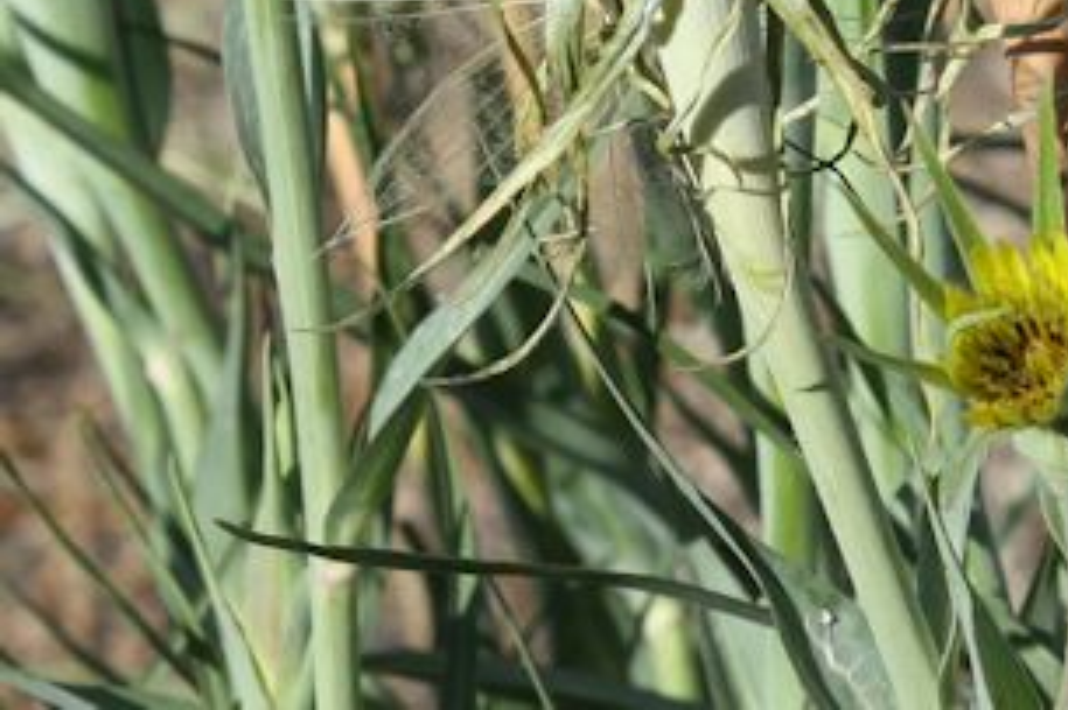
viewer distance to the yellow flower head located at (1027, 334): 46.0 centimeters
